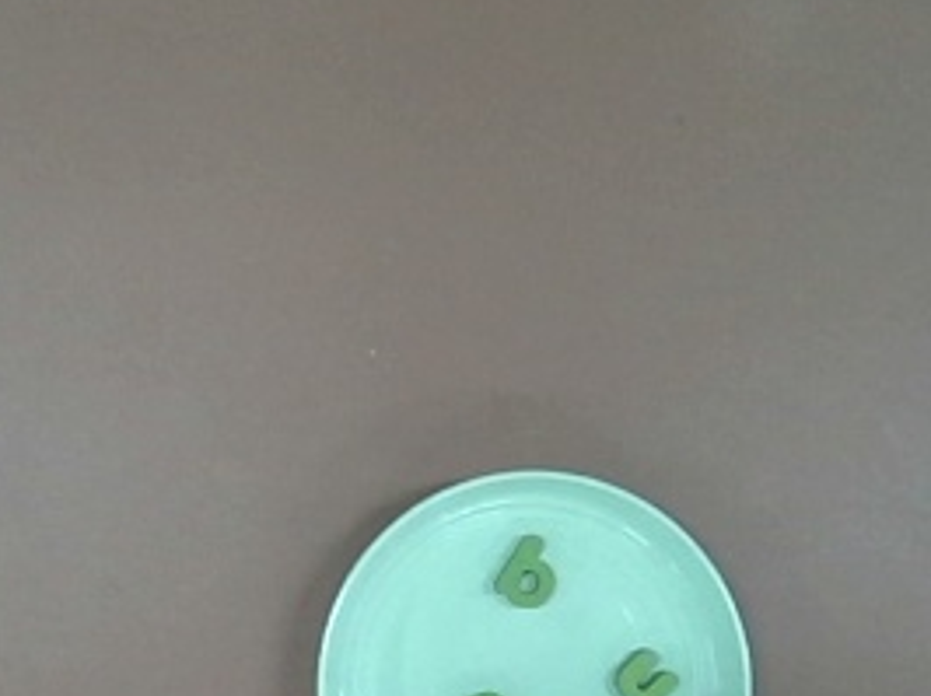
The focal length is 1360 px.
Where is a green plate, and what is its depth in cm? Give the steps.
Position in the image: (446, 620)
Edge pixels: (320, 689), (750, 689)
Size in the image = 750 - 320 = 430 px
Real size ≈ 19.9 cm
Depth = focal length * real size / size in the image = 1360 * 19.9 / 430 = 62.9 cm
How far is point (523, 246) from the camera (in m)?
0.658
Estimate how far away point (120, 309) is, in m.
0.654
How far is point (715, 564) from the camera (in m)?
0.654
